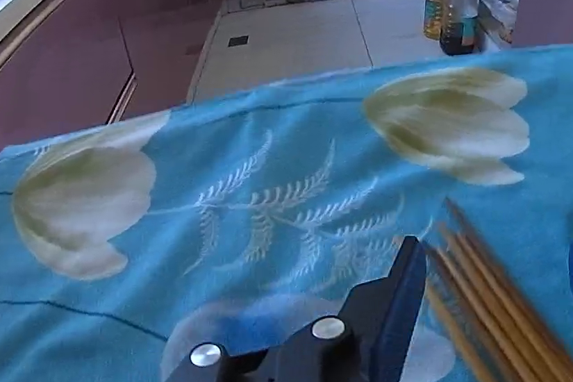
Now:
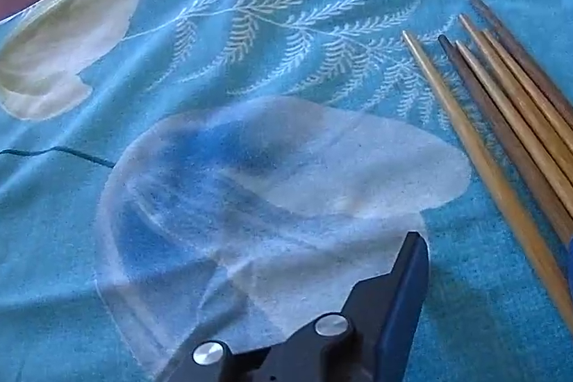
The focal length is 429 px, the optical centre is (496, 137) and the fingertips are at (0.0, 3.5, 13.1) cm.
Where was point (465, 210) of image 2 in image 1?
out of view
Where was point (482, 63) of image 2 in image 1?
[456, 265]
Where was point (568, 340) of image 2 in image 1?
out of view
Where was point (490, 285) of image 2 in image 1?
out of view
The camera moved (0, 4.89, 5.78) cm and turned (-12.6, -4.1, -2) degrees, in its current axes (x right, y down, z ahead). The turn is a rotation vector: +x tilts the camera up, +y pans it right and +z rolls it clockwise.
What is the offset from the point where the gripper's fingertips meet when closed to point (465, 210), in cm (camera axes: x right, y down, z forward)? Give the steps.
Match in image 1: out of view, so can't triangulate
Depth by eye ≈ 13.8 cm
Right of the camera = (x − centre x) × depth / focal length = (465 − 496) × 13.8 / 429 = -1.0 cm
Down from the camera = (y − centre y) × depth / focal length = (210 − 137) × 13.8 / 429 = 2.3 cm
From the fingertips = (right, down, depth) − fingertips = (-1.0, 2.3, 13.8) − (0.0, 3.5, 13.1) = (-1.0, -1.2, 0.7) cm
Would closing now pinch that exact spot? maybe
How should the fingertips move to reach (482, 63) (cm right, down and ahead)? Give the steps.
Match in image 1: (456, 265)
Lens distortion: small
Without the rotation = (456, 265) rotated by (12.6, 4.1, 2) degrees = (485, 166)
Parallax in y = 166 − 63 = 103 px
Pixels from centre = 166 − 137 = 29 px
Depth = (focal length × move down − pixels from centre × move ahead) / parallax = (429 × 4.89 − 29 × 5.78) / 103 = (2097.81 − 167.62) / 103 = 1930.19 / 103 = 18.7 cm
Right of the camera = (x − centre x) × depth / focal length = (482 − 496) × 18.7 / 429 = -0.6 cm
Down from the camera = (y − centre y) × depth / focal length = (63 − 137) × 18.7 / 429 = -3.2 cm
From the fingertips = (right, down, depth) − fingertips = (-0.6, -3.2, 18.7) − (0.0, 3.5, 13.1) = (-0.6, -6.7, 5.6) cm
Would closing now pinch that exact spot? no
